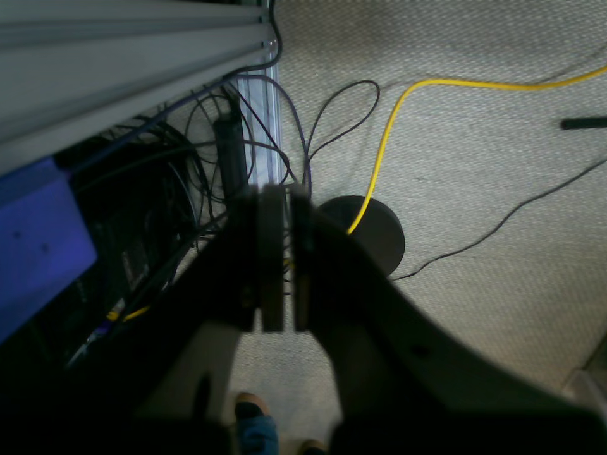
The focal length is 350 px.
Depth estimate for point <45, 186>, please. About 123 millimetres.
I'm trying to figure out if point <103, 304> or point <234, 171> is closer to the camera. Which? Point <103, 304>.
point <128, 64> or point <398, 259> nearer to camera Point <128, 64>.
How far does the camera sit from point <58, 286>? About 129 millimetres.
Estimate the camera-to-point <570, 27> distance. About 516 millimetres.
